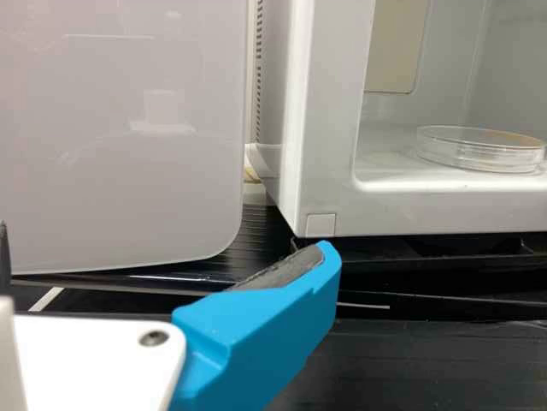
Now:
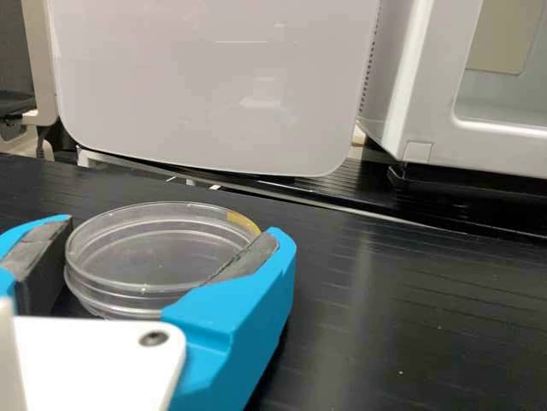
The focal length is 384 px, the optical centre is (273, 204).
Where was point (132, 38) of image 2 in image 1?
out of view
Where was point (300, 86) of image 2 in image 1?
[163, 154]
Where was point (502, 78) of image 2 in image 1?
[394, 98]
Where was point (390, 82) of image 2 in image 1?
[276, 137]
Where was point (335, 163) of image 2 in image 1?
[226, 239]
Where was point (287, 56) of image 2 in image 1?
[138, 117]
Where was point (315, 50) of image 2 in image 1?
[175, 107]
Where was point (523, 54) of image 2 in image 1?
[411, 71]
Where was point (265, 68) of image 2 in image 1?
[110, 135]
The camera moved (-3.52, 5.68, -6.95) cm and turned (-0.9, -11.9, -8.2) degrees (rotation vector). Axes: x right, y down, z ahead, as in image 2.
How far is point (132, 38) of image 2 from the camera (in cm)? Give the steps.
Same point in image 1: out of view, so can't triangulate
Depth ≈ 33.3 cm
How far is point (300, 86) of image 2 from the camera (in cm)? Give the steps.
Same point in image 1: (163, 154)
Lens distortion: small
Without the rotation = (163, 154) rotated by (0.9, 11.9, 8.2) degrees = (253, 141)
Disparity in y = 141 − 86 = 55 px
Pixels from centre = 141 − 204 = -63 px
Depth = (focal length × move down − pixels from centre × move ahead) / disparity = (384 × 5.68 − (-63) × (-6.95)) / 55 = (2181.12 − 437.85) / 55 = 1743.27 / 55 = 31.7 cm
